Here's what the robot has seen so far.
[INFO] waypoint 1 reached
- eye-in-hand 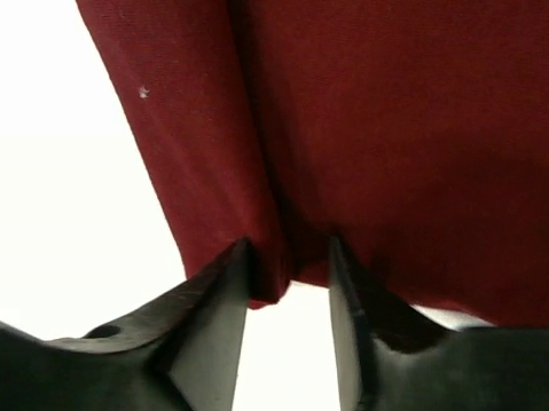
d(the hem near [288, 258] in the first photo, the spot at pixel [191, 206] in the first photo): 0.037 meters.
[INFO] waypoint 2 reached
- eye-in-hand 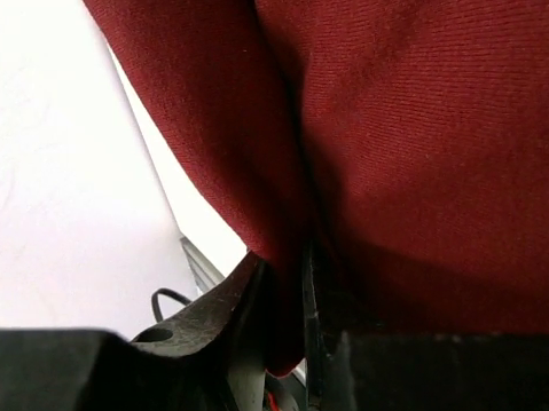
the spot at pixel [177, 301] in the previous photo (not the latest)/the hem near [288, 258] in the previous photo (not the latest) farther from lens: The hem near [288, 258] in the previous photo (not the latest).
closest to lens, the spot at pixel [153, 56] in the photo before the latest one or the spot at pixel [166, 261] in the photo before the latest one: The spot at pixel [153, 56] in the photo before the latest one.
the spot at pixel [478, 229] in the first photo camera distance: 0.113 meters.
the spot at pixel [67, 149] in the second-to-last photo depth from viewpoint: 0.224 meters.
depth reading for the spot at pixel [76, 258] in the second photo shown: 0.598 meters.
